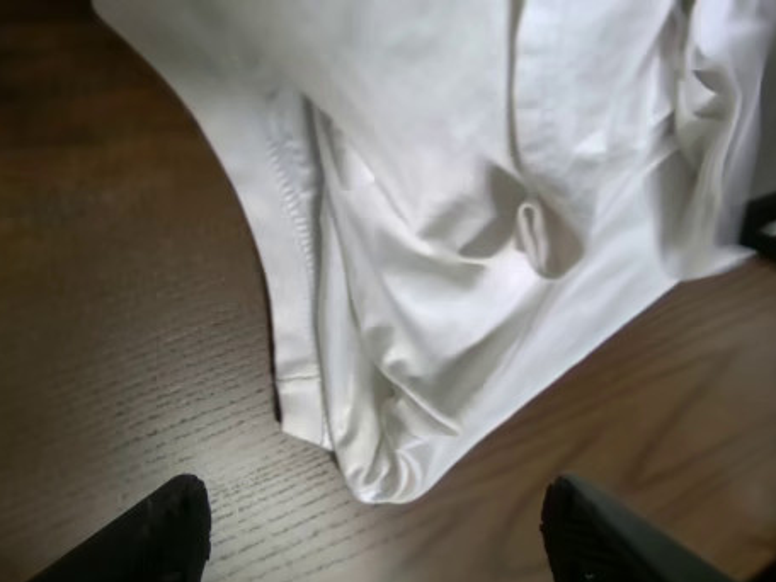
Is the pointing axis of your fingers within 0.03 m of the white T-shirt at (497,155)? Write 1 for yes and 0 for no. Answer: 0
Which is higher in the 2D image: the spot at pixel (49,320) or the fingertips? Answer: the spot at pixel (49,320)
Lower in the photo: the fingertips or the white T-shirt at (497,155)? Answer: the fingertips
